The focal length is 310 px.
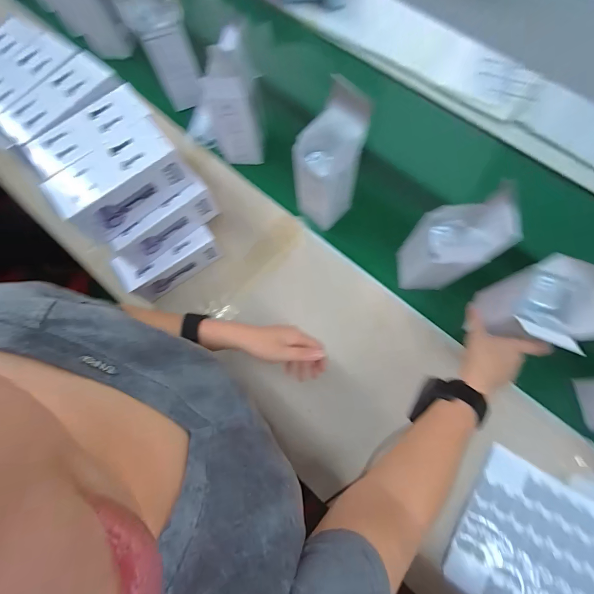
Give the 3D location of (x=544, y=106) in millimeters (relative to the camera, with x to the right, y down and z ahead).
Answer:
(487, -375, 613)

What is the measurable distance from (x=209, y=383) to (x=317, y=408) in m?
0.286

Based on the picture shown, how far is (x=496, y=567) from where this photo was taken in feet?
1.422

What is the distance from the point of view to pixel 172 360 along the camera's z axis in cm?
25.8

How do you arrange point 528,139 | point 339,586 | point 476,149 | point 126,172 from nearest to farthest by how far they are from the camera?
point 339,586
point 126,172
point 528,139
point 476,149

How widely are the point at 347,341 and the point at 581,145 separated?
61.7 cm

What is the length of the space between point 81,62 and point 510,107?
0.784 meters

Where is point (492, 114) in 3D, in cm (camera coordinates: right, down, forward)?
(42.1, -39.2, 67.1)

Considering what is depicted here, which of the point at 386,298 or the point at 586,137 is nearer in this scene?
the point at 386,298

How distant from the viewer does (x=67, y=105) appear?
0.447 meters

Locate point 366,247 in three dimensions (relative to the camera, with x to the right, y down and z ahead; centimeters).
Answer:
(14.4, -10.2, 64.6)

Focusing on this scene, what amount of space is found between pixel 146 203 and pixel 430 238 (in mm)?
403

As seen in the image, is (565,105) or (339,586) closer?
(339,586)

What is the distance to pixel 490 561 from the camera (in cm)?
43.9

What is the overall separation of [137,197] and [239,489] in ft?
1.272

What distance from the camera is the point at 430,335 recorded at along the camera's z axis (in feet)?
1.685

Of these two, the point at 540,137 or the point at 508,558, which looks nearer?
the point at 508,558

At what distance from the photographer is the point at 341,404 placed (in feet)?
1.684

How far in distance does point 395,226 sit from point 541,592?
59.1 cm

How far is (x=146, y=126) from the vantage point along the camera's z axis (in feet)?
1.389

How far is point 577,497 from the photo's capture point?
461mm

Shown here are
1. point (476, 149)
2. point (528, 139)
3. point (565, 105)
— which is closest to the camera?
point (565, 105)

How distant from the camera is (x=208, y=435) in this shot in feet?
0.792
